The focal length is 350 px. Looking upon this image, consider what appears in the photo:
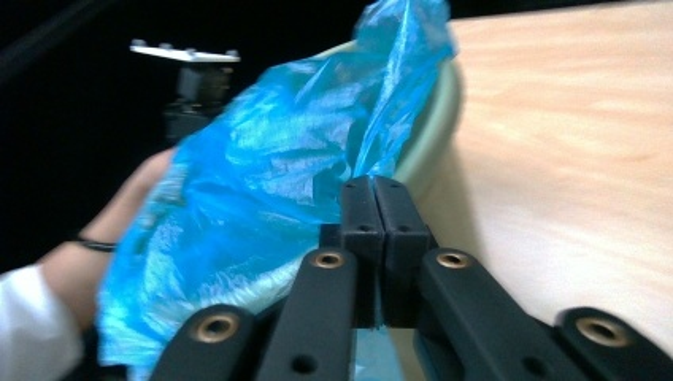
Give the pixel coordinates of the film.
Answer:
(278,173)

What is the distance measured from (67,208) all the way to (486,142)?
4.015 ft

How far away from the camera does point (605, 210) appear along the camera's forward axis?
0.278 meters

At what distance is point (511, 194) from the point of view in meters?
0.335

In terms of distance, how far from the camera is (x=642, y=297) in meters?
0.228

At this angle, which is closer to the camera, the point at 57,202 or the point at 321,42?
the point at 57,202

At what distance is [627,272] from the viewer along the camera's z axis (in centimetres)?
24.1

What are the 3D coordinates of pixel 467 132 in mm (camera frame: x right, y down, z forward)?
(165, -74, 429)

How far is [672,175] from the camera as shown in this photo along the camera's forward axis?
27.1cm

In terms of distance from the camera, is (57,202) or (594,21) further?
(57,202)

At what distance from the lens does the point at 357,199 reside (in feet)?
0.326

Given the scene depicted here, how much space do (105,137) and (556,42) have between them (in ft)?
3.835

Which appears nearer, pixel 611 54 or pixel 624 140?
pixel 624 140

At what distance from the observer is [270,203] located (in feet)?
0.620

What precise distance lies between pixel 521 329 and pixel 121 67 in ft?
4.011

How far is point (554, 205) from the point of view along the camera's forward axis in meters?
0.304

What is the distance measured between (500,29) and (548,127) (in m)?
0.280

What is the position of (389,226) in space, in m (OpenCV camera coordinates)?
(0.013, 0.008, 0.082)
